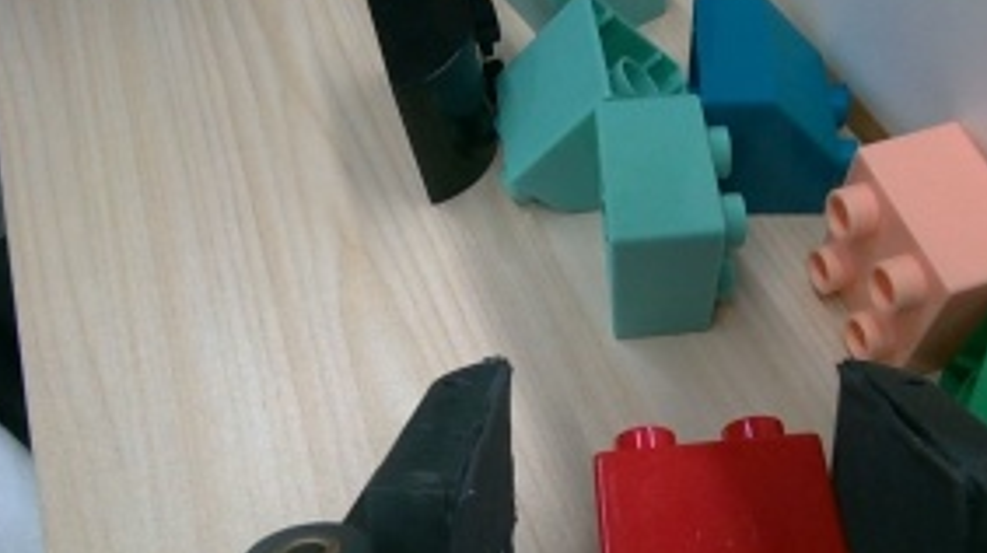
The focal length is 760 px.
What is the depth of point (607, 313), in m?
0.153
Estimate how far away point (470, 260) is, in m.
0.159
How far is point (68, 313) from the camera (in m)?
0.156
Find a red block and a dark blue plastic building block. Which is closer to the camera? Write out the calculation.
Red block: pixel (719, 526), depth ≈ 9.0 cm
Dark blue plastic building block: pixel (761, 85), depth ≈ 13.8 cm
Compare the depths: 9.0 < 13.8
Closer: red block
